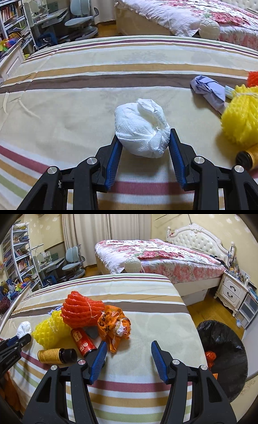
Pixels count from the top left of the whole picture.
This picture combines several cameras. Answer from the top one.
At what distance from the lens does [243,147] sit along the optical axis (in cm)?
9.7

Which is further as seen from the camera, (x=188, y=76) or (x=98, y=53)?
(x=98, y=53)

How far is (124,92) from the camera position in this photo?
18.1 cm

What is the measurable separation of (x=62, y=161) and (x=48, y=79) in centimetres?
17.2

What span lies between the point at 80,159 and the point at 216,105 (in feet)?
0.528

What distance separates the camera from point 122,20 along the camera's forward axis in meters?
1.626

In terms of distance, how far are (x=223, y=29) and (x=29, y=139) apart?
75.3 cm

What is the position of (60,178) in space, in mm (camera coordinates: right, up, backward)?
(-42, -43, -66)

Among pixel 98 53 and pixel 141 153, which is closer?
pixel 141 153

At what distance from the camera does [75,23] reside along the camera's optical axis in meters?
1.657

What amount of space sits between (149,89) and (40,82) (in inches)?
8.21

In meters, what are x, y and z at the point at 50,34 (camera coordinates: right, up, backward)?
(-1.079, 0.907, -1.433)

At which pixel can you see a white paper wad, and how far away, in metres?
(142,129), 0.102 metres

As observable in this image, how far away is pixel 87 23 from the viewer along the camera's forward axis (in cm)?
200.5

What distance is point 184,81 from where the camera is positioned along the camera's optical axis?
0.184 metres

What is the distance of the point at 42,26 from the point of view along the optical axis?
1.370m

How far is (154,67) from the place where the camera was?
0.697 ft

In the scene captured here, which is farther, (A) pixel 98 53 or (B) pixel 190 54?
(A) pixel 98 53
